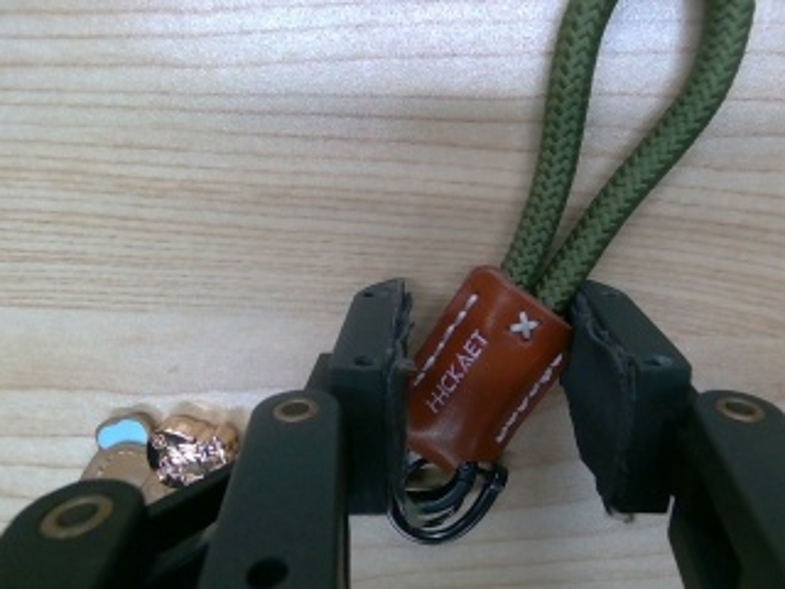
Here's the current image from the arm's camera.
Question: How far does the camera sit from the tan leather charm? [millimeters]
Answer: 85 mm.

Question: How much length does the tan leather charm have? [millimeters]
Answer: 32 mm.

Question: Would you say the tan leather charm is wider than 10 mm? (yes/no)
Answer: Yes.

